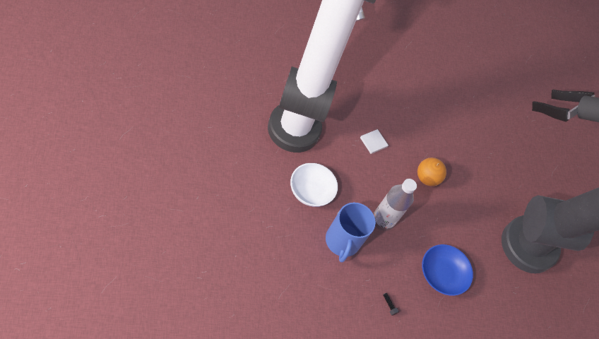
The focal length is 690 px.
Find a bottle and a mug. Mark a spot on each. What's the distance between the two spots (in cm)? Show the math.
Bottle: pixel (395, 205), depth ~ 154.4 cm
Mug: pixel (354, 225), depth ~ 162.3 cm
Gap across the image ~ 9.9 cm
Depth gap = 162.3 - 154.4 = 7.9 cm
Total distance = sqrt(gap across the image**2 + depth gap**2) = sqrt(9.9**2 + 7.9**2) = 12.7 cm
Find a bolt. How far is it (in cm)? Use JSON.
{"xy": [390, 305], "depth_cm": 155.0}
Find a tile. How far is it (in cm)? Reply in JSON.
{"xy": [374, 141], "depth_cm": 176.2}
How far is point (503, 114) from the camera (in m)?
1.911
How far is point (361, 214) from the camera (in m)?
1.573
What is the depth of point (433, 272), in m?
1.623
